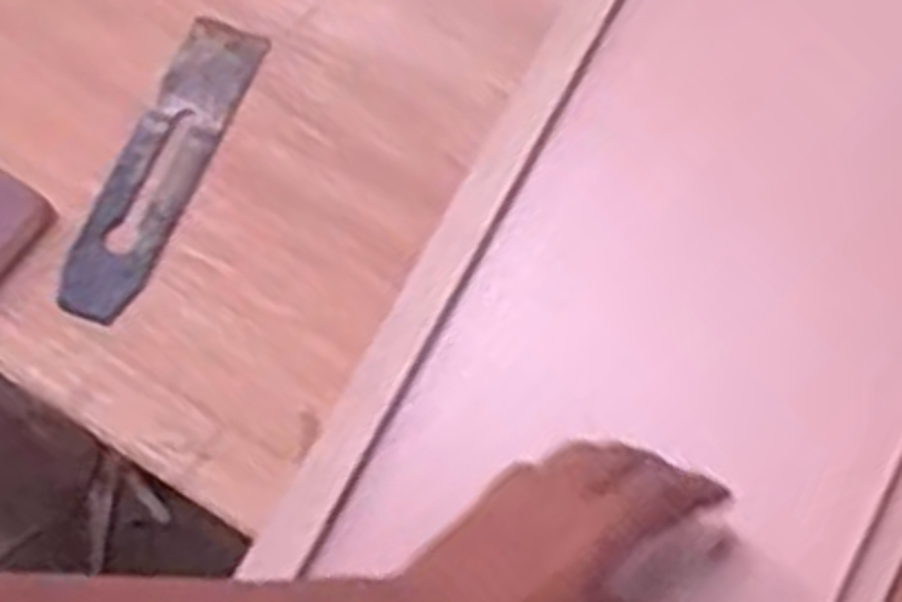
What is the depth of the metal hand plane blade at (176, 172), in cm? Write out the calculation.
Edges: (233, 28), (78, 320)
Physical span ~ 17.4 cm
Apparent span = sqrt((233 - 78)**2 + (320 - 28)**2) = 331 px
Focal length ~ 1380 px
Depth = focal length * physical span / apparent span = 1380 * 17.4 / 331 = 72.5 cm
